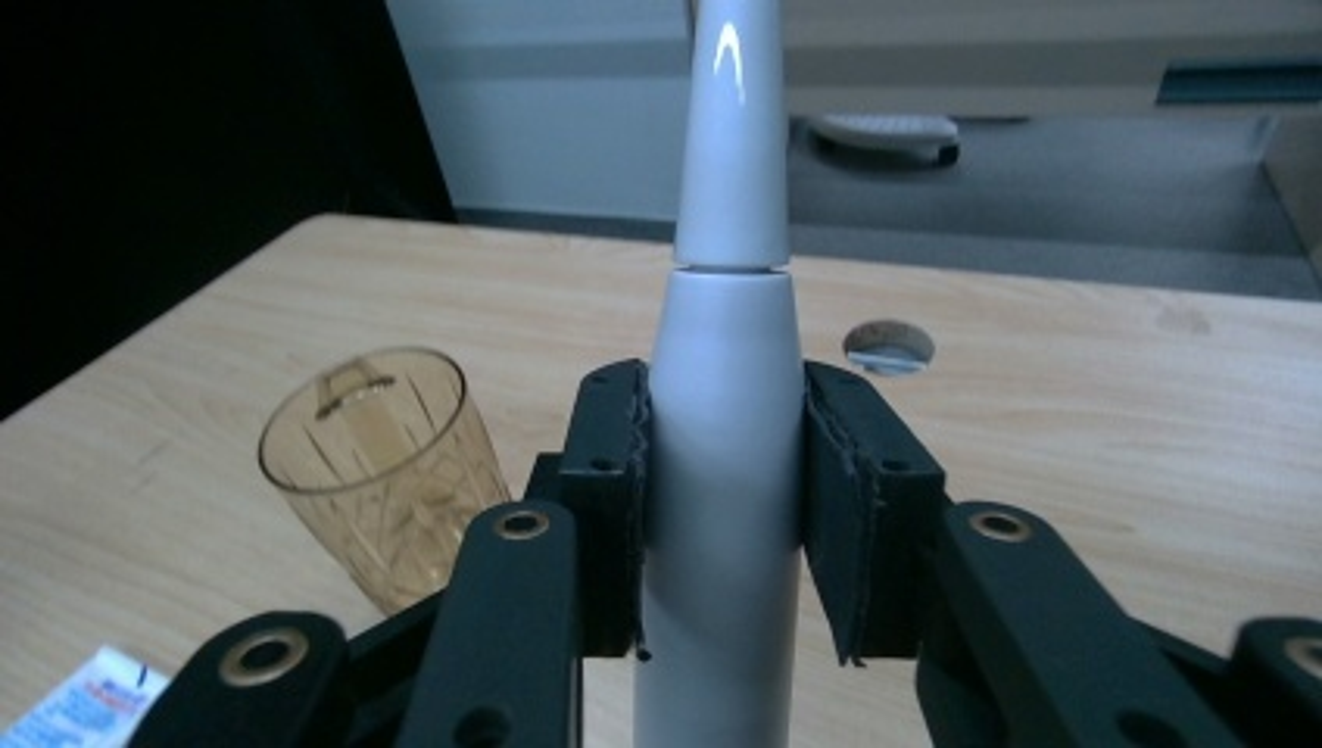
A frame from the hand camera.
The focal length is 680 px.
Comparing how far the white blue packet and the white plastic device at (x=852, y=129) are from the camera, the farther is the white plastic device.
